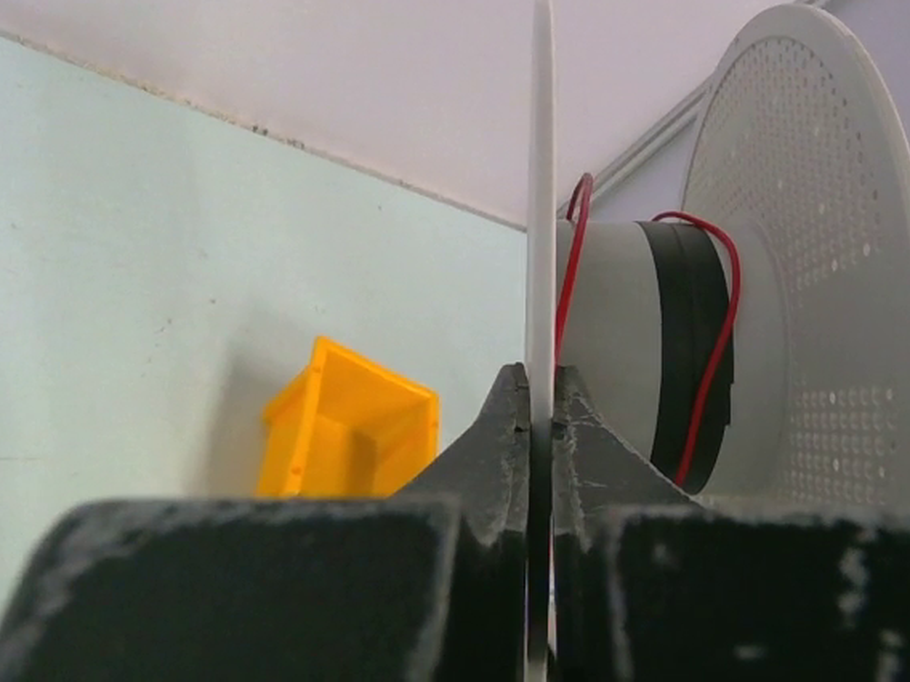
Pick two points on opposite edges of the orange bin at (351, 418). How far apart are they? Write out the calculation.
Real size ≈ 13.6 cm
Edges: (263, 414), (438, 429)
Apparent size = √((438 - 263)² + (429 - 414)²) = 176 px
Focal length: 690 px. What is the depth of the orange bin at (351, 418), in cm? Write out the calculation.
Depth = focal length × real size / apparent size = 690 × 13.6 / 176 = 53.3 cm
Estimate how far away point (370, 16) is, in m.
0.724
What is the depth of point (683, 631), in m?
0.031
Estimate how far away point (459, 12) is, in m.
0.762
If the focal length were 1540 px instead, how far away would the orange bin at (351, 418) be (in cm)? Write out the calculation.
Depth = focal length × real size / apparent size = 1540 × 13.6 / 176 = 119.0 cm
